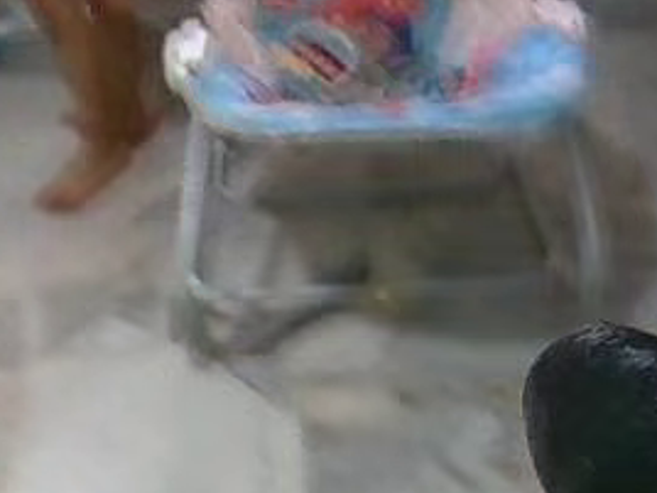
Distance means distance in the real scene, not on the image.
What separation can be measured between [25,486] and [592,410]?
39.12 inches

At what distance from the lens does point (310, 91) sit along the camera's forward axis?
1.284 m

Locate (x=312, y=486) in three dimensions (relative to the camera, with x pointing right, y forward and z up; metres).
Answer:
(-0.016, 0.996, -0.241)

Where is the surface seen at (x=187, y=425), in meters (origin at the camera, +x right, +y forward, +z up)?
(-0.152, 1.059, -0.192)

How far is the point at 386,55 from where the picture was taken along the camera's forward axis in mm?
1336

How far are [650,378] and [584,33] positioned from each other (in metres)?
0.992

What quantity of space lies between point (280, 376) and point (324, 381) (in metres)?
0.049

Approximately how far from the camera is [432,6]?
1.349 meters

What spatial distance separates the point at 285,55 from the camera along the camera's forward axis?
1323 mm

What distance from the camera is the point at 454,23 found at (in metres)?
1.291

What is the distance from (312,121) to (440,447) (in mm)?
367

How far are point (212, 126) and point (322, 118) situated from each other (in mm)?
102

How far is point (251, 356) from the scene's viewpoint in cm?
113.5

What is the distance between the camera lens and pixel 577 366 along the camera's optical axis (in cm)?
9.9

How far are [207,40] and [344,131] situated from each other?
254 mm

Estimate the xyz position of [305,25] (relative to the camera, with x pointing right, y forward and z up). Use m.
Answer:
(-0.034, 1.338, 0.285)

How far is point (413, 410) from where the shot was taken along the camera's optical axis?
3.511 feet

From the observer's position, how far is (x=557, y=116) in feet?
3.022
